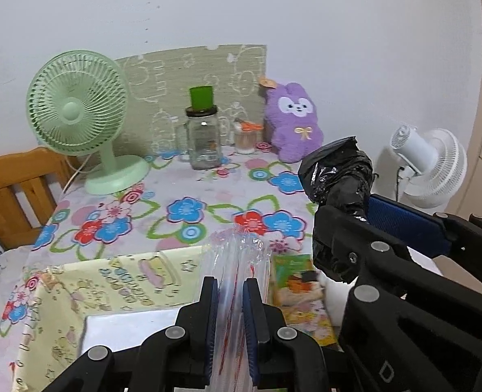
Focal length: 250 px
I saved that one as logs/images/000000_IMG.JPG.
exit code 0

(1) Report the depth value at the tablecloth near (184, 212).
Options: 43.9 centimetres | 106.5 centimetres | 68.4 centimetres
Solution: 43.9 centimetres
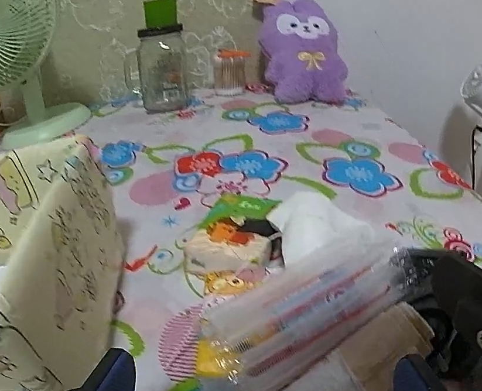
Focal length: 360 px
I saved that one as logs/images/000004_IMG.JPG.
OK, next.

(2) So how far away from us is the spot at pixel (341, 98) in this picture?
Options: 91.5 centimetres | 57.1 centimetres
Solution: 57.1 centimetres
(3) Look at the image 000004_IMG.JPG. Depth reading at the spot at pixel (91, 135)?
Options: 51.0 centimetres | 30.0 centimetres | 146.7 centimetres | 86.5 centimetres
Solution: 51.0 centimetres
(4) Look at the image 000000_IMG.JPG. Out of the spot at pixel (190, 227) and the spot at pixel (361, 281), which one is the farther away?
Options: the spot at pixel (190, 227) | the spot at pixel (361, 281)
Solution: the spot at pixel (190, 227)
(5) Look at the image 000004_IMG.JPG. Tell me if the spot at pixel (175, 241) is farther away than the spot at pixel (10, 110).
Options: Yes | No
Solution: No
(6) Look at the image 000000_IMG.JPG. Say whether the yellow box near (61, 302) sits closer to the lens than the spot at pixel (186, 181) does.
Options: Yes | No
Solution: Yes
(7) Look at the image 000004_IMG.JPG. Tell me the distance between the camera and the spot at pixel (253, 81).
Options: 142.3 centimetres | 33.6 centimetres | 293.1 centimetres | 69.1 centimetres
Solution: 69.1 centimetres
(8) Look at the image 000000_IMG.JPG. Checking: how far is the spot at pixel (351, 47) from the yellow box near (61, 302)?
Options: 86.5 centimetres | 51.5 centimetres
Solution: 86.5 centimetres
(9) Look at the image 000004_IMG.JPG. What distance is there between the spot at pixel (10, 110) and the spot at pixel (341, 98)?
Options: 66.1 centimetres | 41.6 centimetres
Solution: 66.1 centimetres
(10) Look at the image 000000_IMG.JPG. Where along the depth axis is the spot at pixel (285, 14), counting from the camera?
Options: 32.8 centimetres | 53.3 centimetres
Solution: 53.3 centimetres
